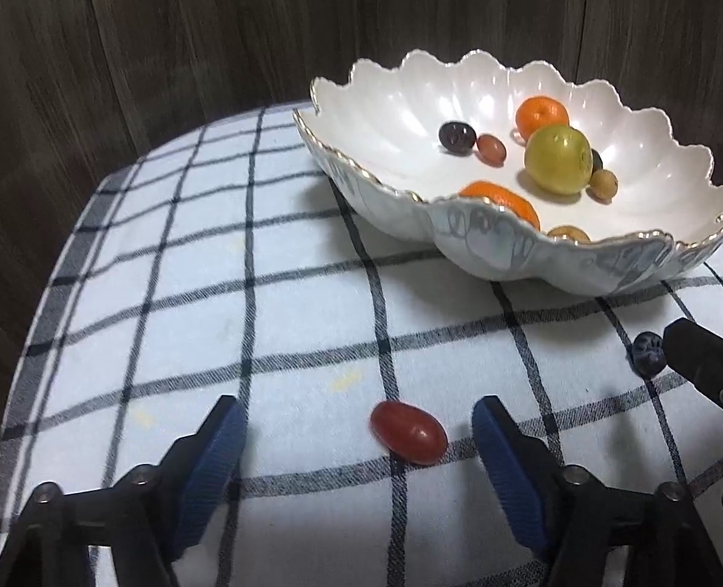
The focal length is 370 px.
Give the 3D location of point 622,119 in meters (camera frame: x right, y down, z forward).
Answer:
(0.222, -0.150, 0.235)

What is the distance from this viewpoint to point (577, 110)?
264mm

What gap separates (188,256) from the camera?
206 mm

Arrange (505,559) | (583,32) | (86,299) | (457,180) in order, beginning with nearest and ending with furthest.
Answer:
(505,559) → (86,299) → (457,180) → (583,32)

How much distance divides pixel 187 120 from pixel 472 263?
1.406ft

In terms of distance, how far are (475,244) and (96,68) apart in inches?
16.58

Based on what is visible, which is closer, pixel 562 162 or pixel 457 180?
pixel 562 162

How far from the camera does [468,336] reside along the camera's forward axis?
162 mm

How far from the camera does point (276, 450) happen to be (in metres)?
0.128

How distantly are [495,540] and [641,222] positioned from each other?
0.218 m

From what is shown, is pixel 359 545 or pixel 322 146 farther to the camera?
pixel 322 146

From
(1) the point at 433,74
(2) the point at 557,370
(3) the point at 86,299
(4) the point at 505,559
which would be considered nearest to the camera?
(4) the point at 505,559

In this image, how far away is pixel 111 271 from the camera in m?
0.201

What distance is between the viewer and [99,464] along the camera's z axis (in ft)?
0.390

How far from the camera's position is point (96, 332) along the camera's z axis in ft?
0.551

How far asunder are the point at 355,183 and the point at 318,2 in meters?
0.529

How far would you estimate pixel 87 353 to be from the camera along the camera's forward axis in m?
0.158

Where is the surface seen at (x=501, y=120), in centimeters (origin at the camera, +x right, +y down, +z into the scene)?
(12.4, -15.3, 28.9)

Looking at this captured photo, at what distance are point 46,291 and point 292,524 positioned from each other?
21.9 cm

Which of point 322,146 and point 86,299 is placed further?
point 86,299

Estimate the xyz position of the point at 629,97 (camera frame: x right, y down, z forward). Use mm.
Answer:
(367, -271, 361)

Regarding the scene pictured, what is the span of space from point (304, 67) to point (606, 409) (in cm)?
59.5

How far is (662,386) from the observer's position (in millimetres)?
131
